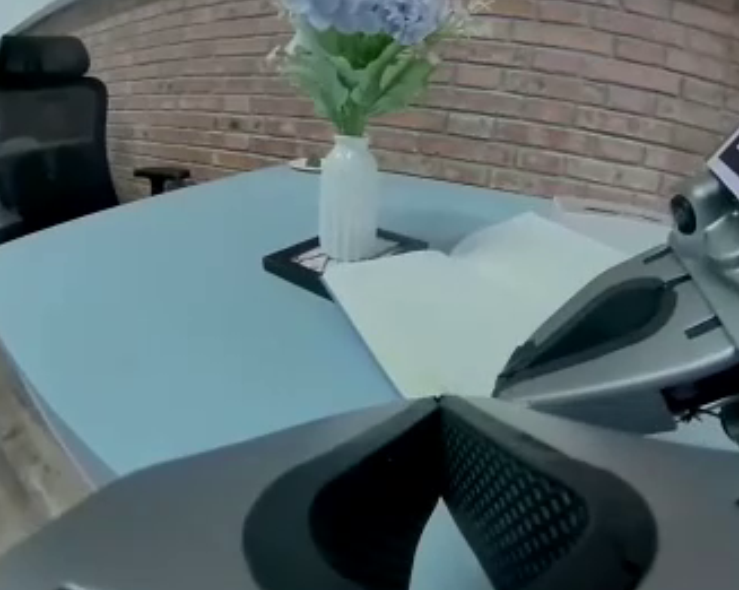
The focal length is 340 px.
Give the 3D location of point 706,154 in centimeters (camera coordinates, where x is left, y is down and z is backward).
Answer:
(-75.4, -29.1, -49.3)

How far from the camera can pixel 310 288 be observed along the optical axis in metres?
0.31

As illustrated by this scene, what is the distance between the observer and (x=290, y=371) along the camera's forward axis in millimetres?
229

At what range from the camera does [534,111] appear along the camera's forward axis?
624mm

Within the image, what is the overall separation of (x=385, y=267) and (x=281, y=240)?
159 millimetres

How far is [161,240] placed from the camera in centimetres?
39.2

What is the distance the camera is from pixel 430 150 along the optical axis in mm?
763

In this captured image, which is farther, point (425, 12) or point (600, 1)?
point (600, 1)

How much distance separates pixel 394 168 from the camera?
0.82 metres

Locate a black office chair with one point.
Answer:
(32, 136)

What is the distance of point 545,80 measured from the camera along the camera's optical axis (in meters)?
0.58

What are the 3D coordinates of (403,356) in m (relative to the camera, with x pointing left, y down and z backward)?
(-0.022, 0.041, -0.229)

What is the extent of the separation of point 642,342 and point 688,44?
849mm

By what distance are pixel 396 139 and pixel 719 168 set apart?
78.3 centimetres

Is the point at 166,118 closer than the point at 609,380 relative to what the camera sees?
No

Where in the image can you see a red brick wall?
(577,77)

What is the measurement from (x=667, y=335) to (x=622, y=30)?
801 mm

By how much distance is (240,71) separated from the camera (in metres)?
0.87
